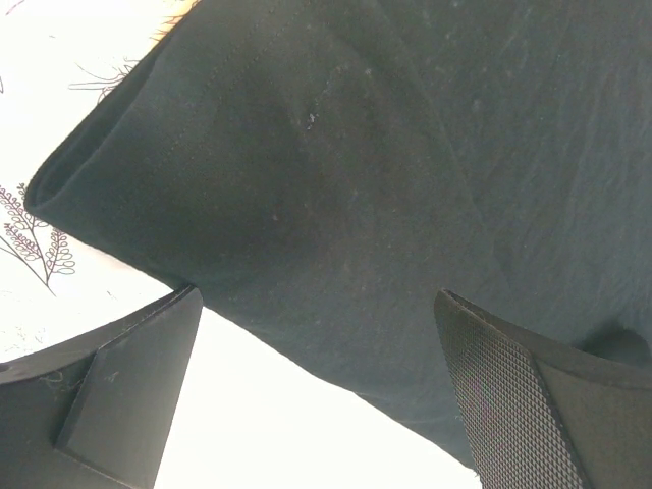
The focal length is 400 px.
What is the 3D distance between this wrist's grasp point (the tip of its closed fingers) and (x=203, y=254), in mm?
47

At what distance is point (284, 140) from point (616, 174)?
0.826 feet

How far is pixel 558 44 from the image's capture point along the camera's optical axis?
0.188m

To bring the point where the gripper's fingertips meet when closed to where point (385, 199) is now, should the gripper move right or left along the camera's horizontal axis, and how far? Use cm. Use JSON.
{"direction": "right", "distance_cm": 3.3}

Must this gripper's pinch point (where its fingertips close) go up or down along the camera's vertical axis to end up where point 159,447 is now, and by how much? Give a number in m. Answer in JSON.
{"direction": "down", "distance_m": 0.040}

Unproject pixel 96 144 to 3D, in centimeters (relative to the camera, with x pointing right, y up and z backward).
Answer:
(-6.7, 3.1, -11.9)

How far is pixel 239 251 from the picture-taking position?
0.164 metres

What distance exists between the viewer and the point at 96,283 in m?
0.143

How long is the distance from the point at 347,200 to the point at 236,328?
3.05 inches

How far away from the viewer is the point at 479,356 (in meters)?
0.108

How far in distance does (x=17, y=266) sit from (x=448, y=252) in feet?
0.655

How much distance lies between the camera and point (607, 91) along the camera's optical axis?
222mm

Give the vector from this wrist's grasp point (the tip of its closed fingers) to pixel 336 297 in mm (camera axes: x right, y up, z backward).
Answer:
(11, -7, -56)

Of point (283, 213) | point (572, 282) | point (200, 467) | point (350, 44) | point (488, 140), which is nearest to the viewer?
point (350, 44)

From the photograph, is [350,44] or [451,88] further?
[451,88]

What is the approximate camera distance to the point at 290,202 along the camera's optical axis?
0.163 metres

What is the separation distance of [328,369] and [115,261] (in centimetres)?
13.7

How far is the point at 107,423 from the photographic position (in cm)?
8.7

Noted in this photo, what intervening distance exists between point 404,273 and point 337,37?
127 mm

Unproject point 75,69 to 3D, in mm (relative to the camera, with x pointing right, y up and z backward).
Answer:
(-67, 49, -109)

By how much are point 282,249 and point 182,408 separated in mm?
96

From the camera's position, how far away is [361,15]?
0.138 meters

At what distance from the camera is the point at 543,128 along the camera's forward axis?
0.213m

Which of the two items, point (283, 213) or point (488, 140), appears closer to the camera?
point (283, 213)

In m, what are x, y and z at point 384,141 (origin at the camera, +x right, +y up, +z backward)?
(0.028, 0.045, -0.169)

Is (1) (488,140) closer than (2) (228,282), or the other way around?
(2) (228,282)

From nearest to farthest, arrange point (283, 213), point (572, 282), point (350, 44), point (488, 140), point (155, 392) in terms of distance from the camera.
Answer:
point (155, 392) → point (350, 44) → point (283, 213) → point (488, 140) → point (572, 282)
